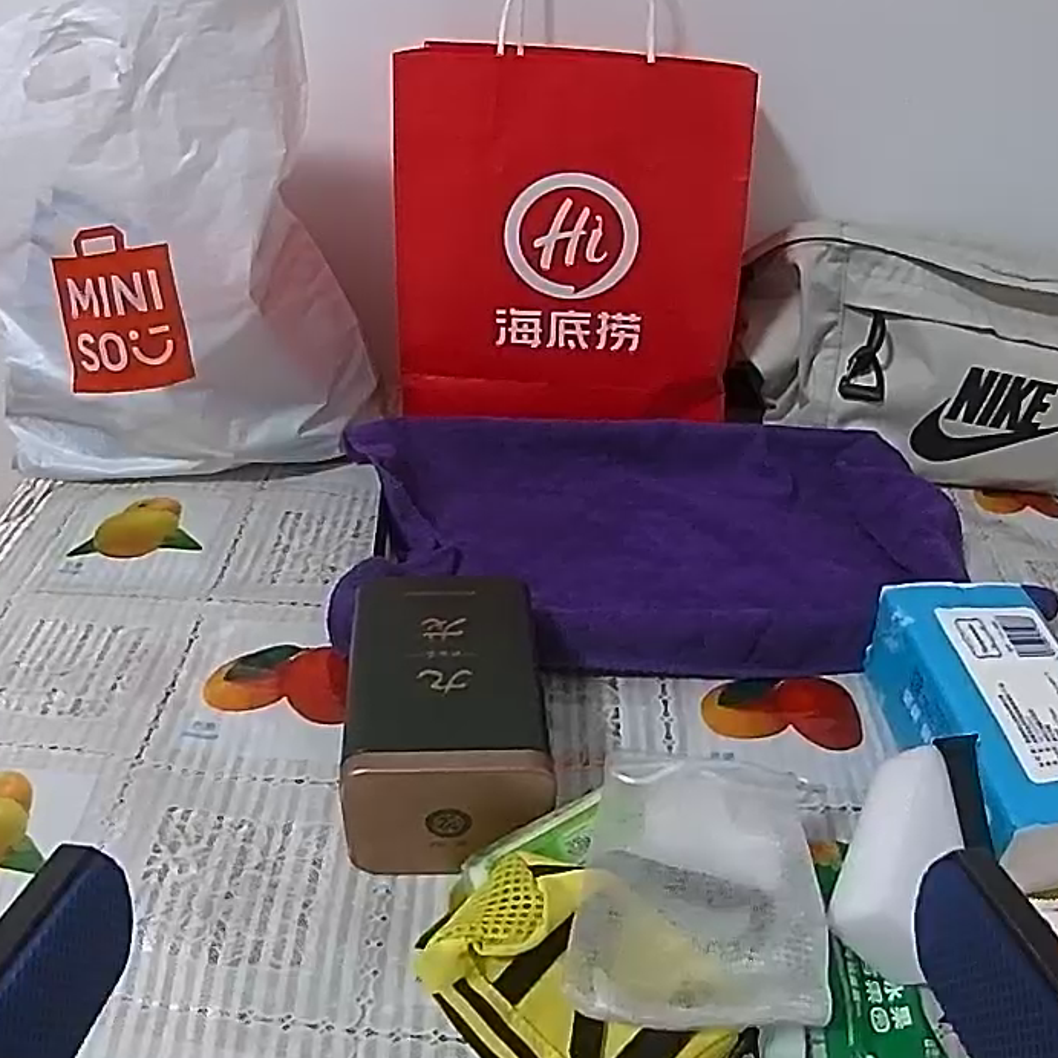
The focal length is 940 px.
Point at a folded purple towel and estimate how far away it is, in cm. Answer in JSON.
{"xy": [651, 539], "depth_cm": 56.8}
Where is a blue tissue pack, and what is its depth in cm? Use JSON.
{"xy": [1008, 723], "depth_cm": 37.1}
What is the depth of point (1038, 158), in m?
0.653
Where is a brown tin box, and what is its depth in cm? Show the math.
Pixel: (447, 732)
Endpoints: (343, 725), (547, 725)
Span in the image = 547 - 343 = 204 px
True span ~ 7.8 cm
Distance from the camera = focal length * true span / span in the image = 940 * 7.8 / 204 = 35.9 cm
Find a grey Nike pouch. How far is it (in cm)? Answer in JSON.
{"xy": [962, 365], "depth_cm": 60.5}
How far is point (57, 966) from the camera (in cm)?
8.5
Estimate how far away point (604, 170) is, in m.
0.546
